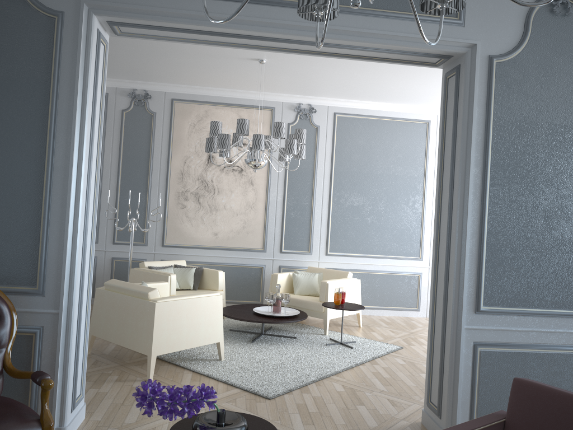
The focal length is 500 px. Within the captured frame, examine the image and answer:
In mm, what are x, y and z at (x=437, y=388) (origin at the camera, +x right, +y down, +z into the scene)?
(875, 1051, 2867)

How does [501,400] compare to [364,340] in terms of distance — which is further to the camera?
[364,340]

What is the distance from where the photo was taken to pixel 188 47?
4.68 meters

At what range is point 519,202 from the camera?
279 centimetres

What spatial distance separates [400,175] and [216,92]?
2.59 m

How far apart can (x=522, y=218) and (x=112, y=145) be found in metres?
4.85

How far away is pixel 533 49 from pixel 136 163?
4.64 meters

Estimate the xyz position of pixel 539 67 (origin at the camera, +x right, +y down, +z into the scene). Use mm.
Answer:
(1434, -786, 2811)

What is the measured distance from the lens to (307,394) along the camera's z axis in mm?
3412

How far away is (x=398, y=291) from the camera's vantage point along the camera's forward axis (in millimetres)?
6455

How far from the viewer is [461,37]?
2.76 m

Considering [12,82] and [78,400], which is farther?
[78,400]

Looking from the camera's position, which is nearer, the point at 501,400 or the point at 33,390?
the point at 33,390

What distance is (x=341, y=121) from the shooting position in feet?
21.0

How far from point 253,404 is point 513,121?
7.62 feet

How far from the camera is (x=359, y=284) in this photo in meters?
5.67

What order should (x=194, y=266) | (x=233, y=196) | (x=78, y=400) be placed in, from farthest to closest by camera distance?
(x=233, y=196)
(x=194, y=266)
(x=78, y=400)

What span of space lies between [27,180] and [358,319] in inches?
161

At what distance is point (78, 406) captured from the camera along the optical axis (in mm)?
2713

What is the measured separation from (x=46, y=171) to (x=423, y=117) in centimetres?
513

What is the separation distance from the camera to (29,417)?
2073 millimetres

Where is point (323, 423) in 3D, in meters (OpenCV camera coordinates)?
(0.22, 1.29, 2.94)

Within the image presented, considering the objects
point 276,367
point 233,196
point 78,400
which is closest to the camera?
point 78,400
